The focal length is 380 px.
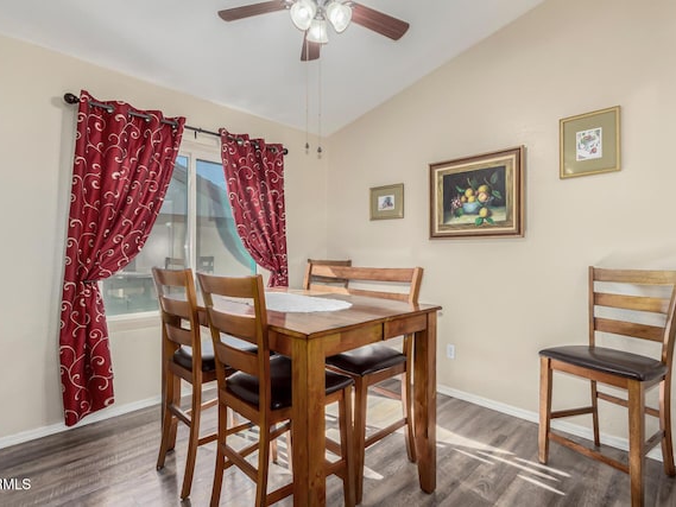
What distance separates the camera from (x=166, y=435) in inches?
77.0

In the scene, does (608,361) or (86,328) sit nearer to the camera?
(608,361)

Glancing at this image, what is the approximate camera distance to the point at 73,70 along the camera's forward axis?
2.34 m

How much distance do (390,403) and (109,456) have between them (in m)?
1.85

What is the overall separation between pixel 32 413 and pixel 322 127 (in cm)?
323

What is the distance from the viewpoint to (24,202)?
7.16 ft

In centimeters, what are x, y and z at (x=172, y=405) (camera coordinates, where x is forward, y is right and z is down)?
(192, -85, 78)

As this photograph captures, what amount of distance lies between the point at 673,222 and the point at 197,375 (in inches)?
102

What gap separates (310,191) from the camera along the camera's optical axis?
386 cm

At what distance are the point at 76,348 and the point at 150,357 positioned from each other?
544 mm

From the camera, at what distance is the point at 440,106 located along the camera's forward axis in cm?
308

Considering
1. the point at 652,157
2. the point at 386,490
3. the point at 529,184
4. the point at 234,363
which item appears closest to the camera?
the point at 234,363

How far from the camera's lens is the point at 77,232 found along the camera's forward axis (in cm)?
228

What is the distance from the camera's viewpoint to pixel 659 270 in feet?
6.88

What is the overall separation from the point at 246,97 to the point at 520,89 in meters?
2.08

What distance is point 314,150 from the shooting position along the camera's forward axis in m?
3.92

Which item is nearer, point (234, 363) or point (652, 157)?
point (234, 363)

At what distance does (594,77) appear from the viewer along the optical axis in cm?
236

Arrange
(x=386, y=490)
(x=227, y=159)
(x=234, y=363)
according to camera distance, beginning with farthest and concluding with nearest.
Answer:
1. (x=227, y=159)
2. (x=386, y=490)
3. (x=234, y=363)

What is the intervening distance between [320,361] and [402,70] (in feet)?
8.52

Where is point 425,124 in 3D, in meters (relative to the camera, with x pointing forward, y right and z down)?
(3.17, 0.73, -1.08)

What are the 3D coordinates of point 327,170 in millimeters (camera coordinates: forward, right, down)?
(4026, -118, -889)

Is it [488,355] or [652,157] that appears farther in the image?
[488,355]
